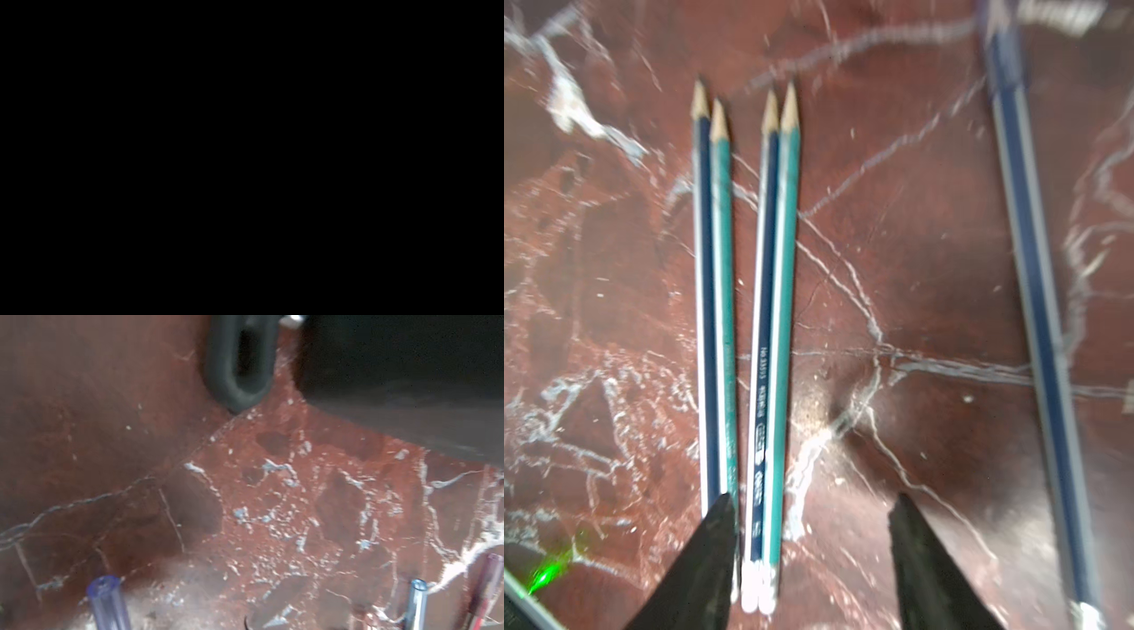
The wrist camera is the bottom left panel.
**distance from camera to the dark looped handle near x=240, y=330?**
0.096m

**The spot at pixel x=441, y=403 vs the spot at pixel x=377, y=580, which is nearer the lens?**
The spot at pixel x=441, y=403

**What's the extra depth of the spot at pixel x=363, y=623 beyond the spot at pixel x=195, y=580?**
0.062m

